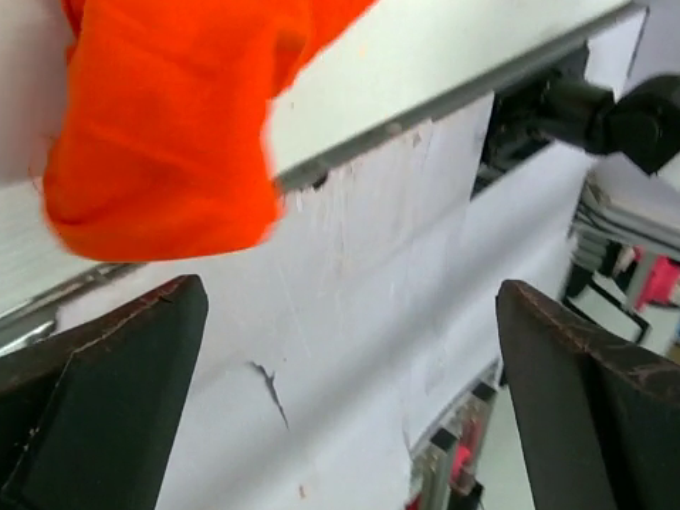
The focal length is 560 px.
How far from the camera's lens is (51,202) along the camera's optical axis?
0.165 metres

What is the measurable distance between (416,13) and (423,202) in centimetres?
15.8

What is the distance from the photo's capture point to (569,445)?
9.6 cm

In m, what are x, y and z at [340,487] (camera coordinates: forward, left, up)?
(0.606, -0.001, -0.248)

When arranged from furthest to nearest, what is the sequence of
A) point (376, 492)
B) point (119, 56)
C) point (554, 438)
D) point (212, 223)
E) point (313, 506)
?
point (376, 492), point (313, 506), point (212, 223), point (119, 56), point (554, 438)

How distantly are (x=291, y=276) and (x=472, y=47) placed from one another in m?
0.218

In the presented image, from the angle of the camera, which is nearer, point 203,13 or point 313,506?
point 203,13

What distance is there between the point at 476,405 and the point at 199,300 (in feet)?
2.512

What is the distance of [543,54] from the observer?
50.0 centimetres

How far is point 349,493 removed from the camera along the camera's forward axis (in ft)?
2.085

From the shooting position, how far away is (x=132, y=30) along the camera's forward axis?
166mm

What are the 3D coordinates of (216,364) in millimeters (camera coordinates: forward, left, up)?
(346, 75, -66)

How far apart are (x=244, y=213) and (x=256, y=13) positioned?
0.222 ft

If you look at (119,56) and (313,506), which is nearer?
(119,56)

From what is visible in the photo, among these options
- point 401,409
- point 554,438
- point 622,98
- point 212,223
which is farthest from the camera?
point 401,409

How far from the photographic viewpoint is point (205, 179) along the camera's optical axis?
18.3 cm

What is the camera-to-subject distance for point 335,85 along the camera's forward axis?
0.314 m

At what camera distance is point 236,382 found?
379mm

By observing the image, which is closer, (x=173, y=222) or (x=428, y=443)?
(x=173, y=222)

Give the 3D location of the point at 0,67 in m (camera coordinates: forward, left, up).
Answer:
(0.187, 0.113, 0.063)

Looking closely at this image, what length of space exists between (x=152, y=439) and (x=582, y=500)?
8.5 cm

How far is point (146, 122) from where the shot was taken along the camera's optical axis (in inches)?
6.79

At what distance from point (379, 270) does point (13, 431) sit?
1.258ft
